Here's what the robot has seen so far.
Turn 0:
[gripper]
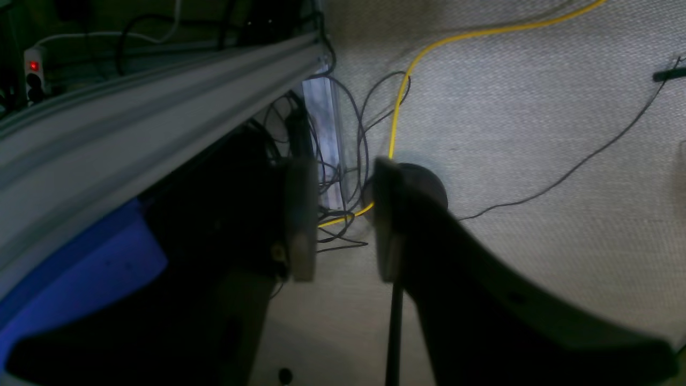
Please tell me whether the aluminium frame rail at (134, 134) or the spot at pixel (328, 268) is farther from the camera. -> the spot at pixel (328, 268)
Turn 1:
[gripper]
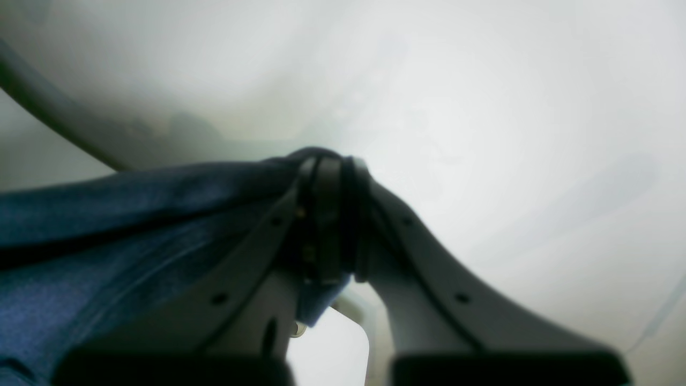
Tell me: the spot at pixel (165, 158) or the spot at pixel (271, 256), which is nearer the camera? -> the spot at pixel (271, 256)
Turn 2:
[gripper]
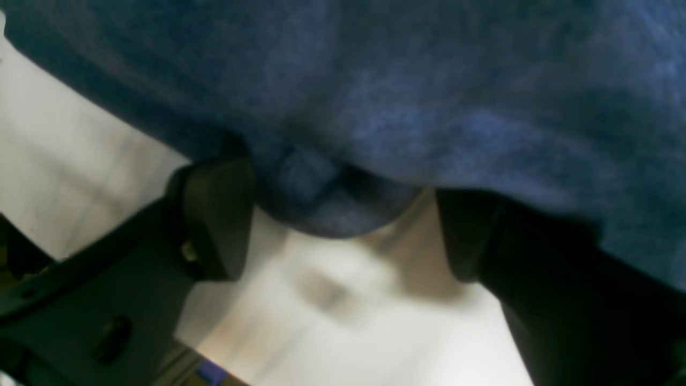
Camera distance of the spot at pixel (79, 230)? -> ~167 mm
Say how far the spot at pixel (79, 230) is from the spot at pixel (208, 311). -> ~92 mm
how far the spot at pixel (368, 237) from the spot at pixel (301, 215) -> ~35 mm
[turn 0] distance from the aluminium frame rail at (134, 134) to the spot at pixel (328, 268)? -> ~800 mm
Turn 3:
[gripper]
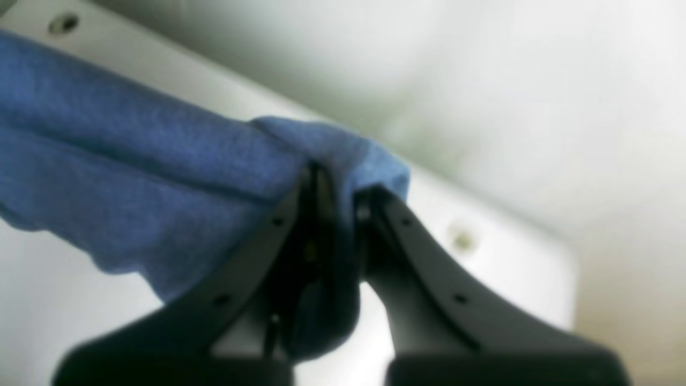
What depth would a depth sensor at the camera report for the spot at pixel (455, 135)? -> ~528 mm
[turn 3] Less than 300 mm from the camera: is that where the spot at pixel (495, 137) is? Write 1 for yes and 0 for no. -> 0
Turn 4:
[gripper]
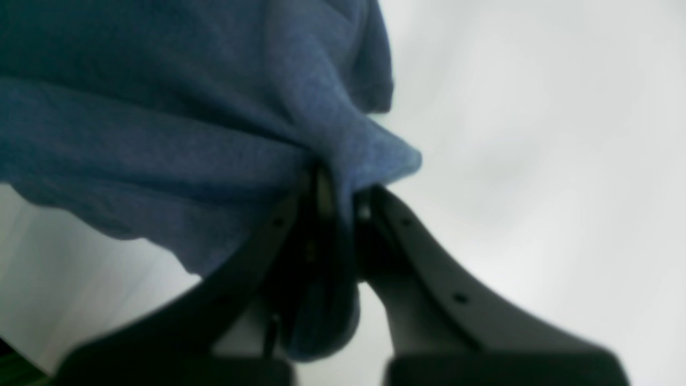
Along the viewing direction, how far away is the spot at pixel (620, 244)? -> ~252 mm
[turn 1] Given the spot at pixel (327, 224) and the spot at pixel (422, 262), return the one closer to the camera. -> the spot at pixel (422, 262)
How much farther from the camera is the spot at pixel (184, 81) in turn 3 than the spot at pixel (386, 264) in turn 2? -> 456 mm
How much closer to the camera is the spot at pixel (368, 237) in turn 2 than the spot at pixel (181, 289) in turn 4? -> 128 mm
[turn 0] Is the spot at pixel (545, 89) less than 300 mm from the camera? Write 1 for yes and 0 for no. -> 0
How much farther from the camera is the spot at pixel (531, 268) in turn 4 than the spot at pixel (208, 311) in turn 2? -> 99 mm
